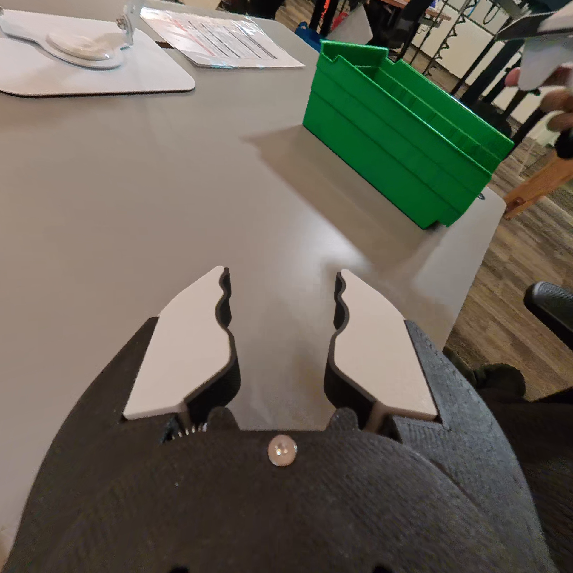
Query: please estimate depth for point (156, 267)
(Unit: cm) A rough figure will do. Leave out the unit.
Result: 20
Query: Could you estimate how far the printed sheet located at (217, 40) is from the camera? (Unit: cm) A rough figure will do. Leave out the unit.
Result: 46
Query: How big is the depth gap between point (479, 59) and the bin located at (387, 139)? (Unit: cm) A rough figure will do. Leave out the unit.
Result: 190
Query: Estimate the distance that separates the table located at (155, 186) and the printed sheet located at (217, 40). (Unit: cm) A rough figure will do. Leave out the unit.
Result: 43
